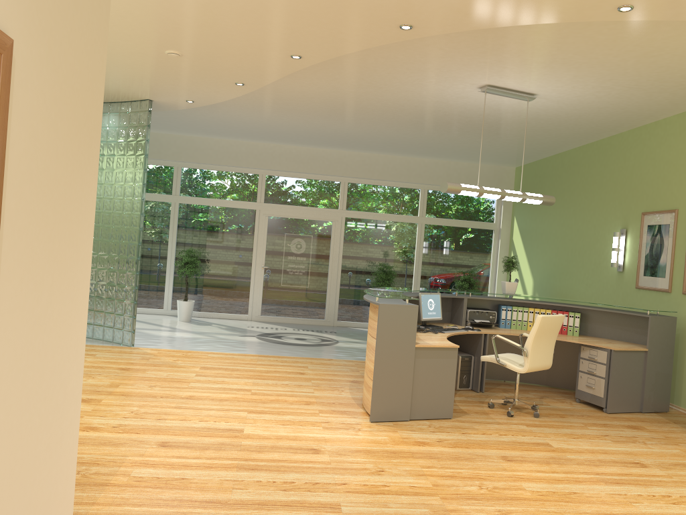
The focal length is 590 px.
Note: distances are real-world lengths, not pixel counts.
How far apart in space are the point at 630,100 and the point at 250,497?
19.7ft

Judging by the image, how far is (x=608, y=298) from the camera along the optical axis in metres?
8.41

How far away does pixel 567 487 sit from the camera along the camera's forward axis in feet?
13.6

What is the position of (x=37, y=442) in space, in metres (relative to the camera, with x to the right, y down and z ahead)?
(-1.25, 0.76, 2.44)

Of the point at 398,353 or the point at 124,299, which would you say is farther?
the point at 124,299

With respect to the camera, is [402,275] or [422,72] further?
[402,275]

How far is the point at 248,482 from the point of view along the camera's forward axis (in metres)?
3.80

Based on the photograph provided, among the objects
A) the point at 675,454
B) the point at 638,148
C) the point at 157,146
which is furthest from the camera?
the point at 157,146

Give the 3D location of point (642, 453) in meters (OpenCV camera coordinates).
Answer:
(2.55, 1.67, 5.07)

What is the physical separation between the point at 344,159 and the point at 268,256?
2448 millimetres

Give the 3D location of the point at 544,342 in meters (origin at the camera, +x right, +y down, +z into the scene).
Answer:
(2.03, 0.85, 5.99)

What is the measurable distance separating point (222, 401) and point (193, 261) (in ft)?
18.6

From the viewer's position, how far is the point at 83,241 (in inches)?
111

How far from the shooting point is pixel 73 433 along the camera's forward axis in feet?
9.45

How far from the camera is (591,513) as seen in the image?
12.3 feet

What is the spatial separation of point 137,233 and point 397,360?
4.38 meters

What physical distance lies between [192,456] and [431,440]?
6.48 ft

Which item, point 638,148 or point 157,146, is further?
point 157,146

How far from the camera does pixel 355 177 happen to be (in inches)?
466

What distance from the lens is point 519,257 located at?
38.2 feet

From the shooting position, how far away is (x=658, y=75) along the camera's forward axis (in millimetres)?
5890

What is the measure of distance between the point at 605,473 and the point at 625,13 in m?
3.37

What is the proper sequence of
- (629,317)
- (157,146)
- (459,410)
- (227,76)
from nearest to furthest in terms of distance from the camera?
1. (459,410)
2. (227,76)
3. (629,317)
4. (157,146)
